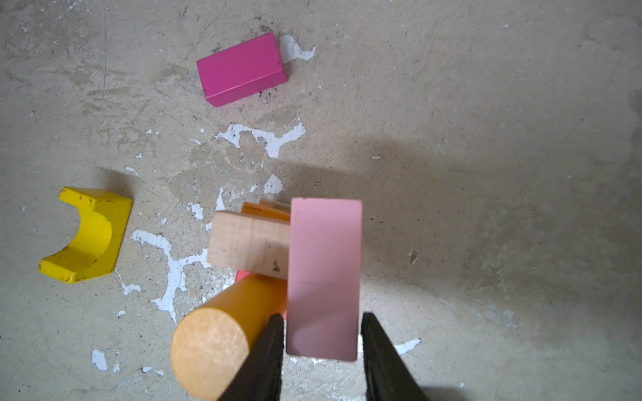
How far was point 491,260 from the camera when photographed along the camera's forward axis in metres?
0.152

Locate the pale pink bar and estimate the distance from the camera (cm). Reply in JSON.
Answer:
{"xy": [323, 278], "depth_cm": 8.8}

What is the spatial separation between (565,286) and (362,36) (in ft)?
0.691

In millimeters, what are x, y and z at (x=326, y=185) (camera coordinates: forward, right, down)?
(166, 4, -10)

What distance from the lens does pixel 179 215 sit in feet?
0.581

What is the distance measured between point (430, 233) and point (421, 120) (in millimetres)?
75

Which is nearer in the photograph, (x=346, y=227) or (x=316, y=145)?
(x=346, y=227)

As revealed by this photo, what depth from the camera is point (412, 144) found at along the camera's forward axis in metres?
0.160

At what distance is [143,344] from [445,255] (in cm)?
23.6

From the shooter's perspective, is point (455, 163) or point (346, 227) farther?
point (455, 163)

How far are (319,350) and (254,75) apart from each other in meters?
0.162

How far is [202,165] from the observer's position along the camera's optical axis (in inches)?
6.96

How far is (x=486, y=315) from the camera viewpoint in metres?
0.151

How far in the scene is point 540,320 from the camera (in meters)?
0.147

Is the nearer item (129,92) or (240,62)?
(240,62)

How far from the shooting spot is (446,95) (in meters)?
0.159

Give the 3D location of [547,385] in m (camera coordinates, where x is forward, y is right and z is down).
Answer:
(0.145, 0.146, 0.112)

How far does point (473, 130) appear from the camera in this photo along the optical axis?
0.513 feet
